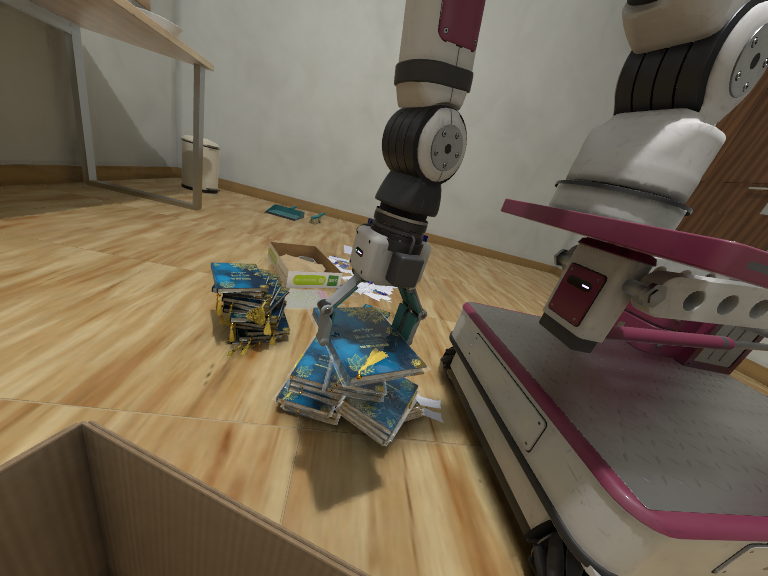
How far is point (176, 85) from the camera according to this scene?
2169 mm

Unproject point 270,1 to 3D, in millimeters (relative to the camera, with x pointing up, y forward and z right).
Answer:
(2141, 2031, -848)

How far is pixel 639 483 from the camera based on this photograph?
0.319 m

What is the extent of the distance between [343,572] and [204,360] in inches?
23.00

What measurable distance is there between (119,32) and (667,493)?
2.233 metres

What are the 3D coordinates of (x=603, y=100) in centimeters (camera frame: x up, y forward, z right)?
(174.6, 253.0, 204.4)

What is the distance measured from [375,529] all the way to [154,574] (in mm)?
272

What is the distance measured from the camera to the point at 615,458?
346 mm

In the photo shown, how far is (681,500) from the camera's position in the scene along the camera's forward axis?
312mm

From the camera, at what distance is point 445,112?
248mm

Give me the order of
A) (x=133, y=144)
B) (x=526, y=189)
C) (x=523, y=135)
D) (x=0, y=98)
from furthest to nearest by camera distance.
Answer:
(x=526, y=189) → (x=523, y=135) → (x=133, y=144) → (x=0, y=98)

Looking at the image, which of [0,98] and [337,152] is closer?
[0,98]

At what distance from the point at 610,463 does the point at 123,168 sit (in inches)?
107.38

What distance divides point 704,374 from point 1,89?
2722 millimetres

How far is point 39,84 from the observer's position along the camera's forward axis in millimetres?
1277

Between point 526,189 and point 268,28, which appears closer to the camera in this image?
point 268,28

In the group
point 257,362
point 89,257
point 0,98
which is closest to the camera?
point 257,362

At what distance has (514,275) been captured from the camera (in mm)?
2495

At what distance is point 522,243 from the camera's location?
3.019 meters

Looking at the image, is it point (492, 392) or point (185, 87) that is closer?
point (492, 392)

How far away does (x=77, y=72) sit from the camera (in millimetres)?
1357

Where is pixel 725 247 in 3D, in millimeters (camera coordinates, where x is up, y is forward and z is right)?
(31, 210, 264)

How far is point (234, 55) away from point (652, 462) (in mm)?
3114
